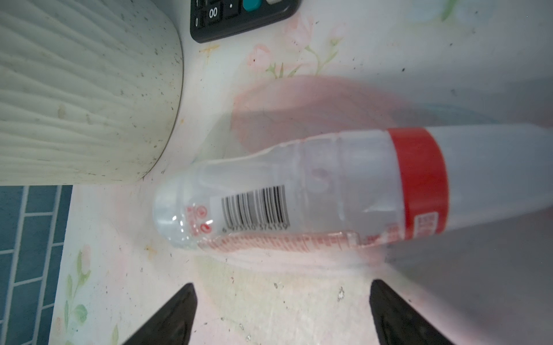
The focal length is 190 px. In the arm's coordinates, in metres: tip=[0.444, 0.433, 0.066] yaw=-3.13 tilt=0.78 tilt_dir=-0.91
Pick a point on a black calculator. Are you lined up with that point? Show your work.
Black calculator: at (219, 18)
Where the gripper would land if it went straight down: (313, 267)
Offset right in the image ≈ -0.072 m
Offset up in the image ≈ 0.194 m
Image right, in the arm's axes = (cos(yaw), sin(yaw)) = (cos(-3.13), sin(-3.13)) = (-1.000, -0.012)
Image up, in the arm's axes = (-sin(yaw), cos(yaw)) = (0.012, -1.000)
Move = offset right · image right + offset up · image up = -0.072 · (-1.000, -0.012) + 0.194 · (0.012, -1.000) = (0.074, -0.193) m
New position = tip + move = (0.444, 0.433) + (0.074, -0.193) = (0.518, 0.240) m
Length of the move = √(0.074² + (-0.193)²) = 0.207 m
Lined up (within 0.02 m)? 0.207 ≥ 0.02, so no
